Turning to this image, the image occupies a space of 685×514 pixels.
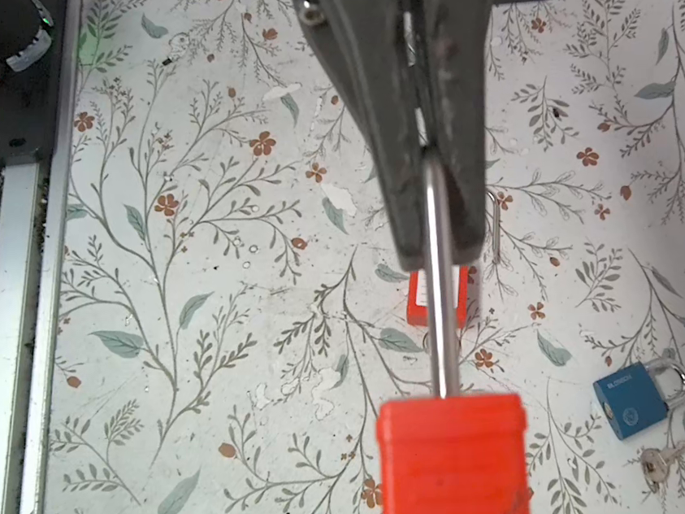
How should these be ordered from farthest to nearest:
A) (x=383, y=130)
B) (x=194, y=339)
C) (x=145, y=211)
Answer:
(x=145, y=211)
(x=194, y=339)
(x=383, y=130)

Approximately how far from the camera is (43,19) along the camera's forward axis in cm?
47.3

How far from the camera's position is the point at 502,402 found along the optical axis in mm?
70

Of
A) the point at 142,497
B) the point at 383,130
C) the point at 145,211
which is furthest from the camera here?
the point at 145,211

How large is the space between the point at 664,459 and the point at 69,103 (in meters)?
0.48

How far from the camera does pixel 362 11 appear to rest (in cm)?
8.8

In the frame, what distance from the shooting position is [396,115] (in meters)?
0.09

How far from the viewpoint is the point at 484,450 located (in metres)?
0.07

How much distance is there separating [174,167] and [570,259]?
0.29 metres

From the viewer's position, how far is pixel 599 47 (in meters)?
0.44

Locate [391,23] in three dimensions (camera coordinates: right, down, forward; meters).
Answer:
(0.008, -0.035, 0.088)

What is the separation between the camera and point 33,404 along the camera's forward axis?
38.1cm

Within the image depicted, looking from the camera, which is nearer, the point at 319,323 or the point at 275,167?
the point at 319,323

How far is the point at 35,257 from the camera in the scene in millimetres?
423

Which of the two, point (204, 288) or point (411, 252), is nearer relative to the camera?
point (411, 252)

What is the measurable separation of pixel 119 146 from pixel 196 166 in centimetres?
5.7

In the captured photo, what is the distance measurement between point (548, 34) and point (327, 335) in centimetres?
30.2

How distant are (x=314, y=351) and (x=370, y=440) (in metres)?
0.07

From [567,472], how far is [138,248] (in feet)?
1.04

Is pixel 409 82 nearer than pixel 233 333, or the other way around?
pixel 409 82

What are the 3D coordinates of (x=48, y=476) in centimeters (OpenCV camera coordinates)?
(-16.4, 12.0, 36.4)

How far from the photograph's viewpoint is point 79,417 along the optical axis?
37.5 centimetres

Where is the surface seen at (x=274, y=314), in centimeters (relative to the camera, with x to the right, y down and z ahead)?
(-4.1, 3.6, 38.4)
